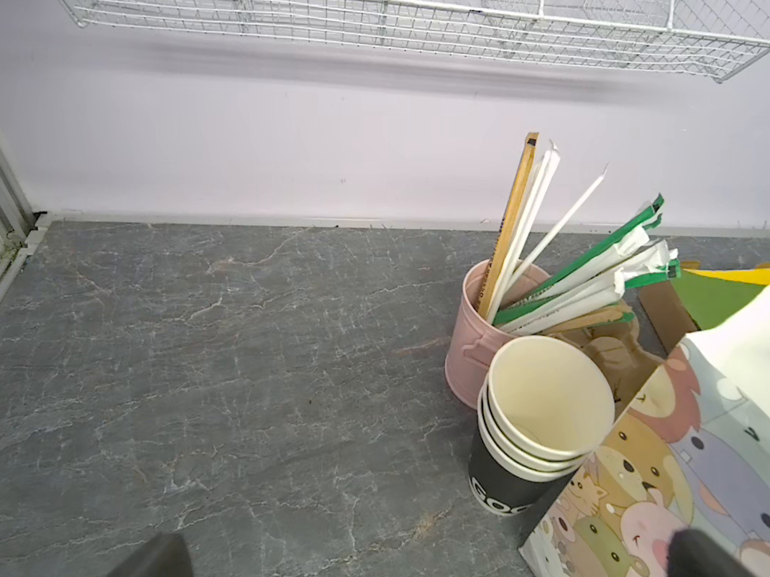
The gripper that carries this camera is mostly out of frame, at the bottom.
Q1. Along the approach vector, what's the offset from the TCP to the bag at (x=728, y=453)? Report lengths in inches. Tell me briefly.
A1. 3.6 inches ahead.

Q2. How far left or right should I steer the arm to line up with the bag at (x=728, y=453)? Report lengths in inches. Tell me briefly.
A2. 5.3 inches to the right or so.

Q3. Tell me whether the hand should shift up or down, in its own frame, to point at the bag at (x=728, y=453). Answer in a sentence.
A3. You'd move down.

